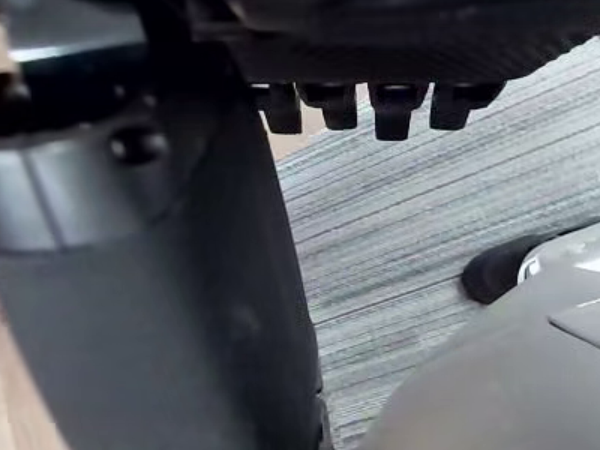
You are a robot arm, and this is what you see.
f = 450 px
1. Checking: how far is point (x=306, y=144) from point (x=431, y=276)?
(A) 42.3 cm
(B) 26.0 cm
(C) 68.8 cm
B
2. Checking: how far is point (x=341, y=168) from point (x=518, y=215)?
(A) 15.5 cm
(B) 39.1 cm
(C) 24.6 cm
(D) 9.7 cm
C
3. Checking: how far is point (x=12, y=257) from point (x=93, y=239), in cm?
0.8 cm
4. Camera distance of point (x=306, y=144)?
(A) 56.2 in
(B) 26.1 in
B
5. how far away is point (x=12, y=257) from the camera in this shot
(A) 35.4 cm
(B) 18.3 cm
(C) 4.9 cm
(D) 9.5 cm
C
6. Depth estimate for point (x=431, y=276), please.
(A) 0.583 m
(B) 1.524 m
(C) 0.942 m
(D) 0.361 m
A
